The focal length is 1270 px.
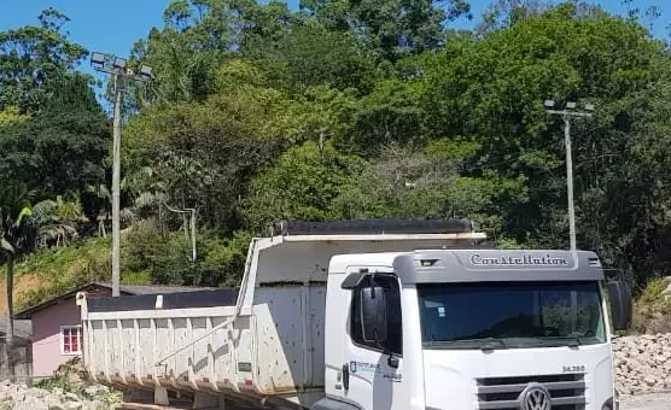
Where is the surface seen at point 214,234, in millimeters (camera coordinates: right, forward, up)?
(-5718, 60115, -1380)

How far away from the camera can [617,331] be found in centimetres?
1237

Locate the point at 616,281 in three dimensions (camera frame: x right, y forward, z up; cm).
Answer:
(266, 1258, -74)

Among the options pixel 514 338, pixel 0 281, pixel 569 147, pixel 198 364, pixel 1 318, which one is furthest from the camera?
pixel 0 281

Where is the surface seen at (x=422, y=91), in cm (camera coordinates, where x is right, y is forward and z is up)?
(406, 6182, 536)

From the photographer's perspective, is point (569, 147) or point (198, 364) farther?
point (569, 147)

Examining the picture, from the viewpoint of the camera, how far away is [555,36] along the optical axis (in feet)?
195

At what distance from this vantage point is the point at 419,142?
6169 cm

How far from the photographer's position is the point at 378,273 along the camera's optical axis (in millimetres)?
11545

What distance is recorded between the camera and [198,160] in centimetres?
5958

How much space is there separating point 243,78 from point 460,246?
52413 mm

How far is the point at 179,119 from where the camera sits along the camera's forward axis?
195 ft

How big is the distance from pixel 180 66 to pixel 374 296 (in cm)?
5593

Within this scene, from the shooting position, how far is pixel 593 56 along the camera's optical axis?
59.5 metres

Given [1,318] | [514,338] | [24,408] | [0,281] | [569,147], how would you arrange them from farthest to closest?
[0,281] → [1,318] → [569,147] → [24,408] → [514,338]

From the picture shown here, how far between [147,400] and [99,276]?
160 ft

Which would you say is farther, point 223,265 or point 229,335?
point 223,265

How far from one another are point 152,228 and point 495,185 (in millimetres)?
17088

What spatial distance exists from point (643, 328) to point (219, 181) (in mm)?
20195

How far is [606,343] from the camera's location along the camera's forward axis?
39.4 ft

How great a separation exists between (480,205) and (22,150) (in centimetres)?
2691

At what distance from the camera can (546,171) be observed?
57960mm

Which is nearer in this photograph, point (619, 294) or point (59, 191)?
point (619, 294)
